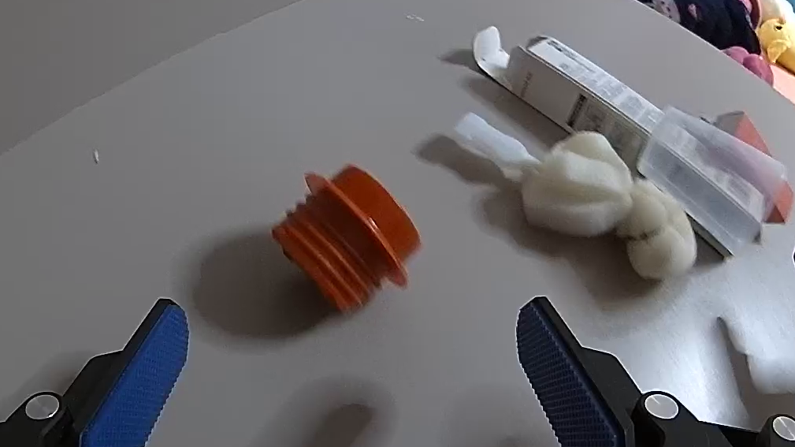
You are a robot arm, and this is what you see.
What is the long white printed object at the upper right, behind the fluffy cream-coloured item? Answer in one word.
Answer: box
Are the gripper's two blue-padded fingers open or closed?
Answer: open, spread apart
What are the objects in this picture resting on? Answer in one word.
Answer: table
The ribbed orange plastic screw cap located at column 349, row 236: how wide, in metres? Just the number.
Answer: 0.032
